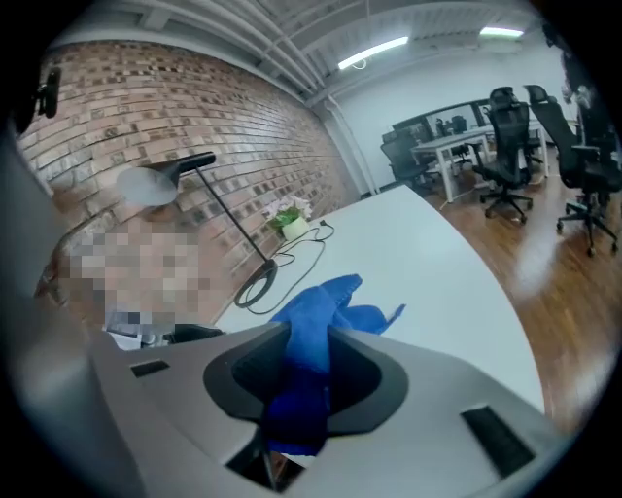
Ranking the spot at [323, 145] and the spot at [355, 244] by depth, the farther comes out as the spot at [323, 145].
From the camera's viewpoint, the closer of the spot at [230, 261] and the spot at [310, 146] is the spot at [230, 261].
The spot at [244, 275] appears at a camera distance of 19.8 inches.
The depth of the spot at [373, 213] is 18.4 inches.
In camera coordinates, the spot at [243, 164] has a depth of 24.5 inches.
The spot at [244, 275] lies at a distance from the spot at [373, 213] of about 19.9 inches.
